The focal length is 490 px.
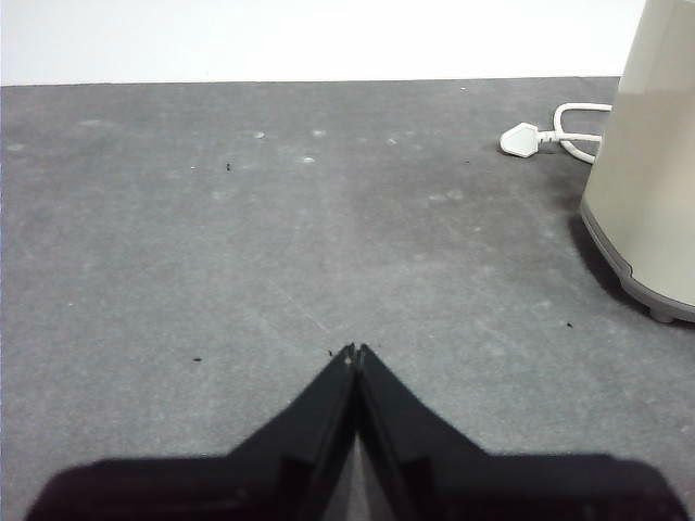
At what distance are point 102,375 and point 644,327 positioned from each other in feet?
1.031

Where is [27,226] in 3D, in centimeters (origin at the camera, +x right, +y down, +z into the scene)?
(-24.9, -2.7, 37.6)

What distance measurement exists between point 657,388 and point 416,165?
29.2 centimetres

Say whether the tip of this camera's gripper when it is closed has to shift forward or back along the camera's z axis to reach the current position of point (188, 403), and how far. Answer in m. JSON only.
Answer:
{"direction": "forward", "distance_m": 0.125}

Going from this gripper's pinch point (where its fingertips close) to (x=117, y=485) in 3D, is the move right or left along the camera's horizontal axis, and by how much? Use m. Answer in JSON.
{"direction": "left", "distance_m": 0.027}

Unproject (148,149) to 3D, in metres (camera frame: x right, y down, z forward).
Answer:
(-0.209, -0.113, 0.499)

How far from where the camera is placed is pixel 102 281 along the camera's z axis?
324 millimetres

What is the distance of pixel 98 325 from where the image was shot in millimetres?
292

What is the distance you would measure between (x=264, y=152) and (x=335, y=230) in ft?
0.539

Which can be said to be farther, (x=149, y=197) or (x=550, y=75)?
(x=550, y=75)

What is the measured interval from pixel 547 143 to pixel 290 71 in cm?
36.9

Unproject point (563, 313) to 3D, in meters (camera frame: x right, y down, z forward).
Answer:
(0.131, 0.033, 0.314)

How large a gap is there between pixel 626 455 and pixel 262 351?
18.9cm

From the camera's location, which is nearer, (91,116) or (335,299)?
(335,299)

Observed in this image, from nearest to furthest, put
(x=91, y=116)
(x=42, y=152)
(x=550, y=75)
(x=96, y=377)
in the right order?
(x=96, y=377), (x=42, y=152), (x=91, y=116), (x=550, y=75)

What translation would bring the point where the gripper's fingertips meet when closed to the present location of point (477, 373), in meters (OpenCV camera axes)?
(0.065, 0.032, 0.147)

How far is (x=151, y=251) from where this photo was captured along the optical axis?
35.4 cm

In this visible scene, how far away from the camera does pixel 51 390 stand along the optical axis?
25.3cm

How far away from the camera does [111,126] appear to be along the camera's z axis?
54.7cm

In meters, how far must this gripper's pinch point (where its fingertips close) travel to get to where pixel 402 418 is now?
0.034

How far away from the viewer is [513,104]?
0.641 metres

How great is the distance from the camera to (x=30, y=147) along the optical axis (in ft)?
1.632

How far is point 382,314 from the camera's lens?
306 mm

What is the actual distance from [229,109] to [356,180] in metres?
0.241

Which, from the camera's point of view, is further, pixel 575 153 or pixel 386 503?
pixel 575 153

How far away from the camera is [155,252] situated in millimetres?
354

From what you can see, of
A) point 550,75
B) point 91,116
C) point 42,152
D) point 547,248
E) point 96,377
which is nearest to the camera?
point 96,377
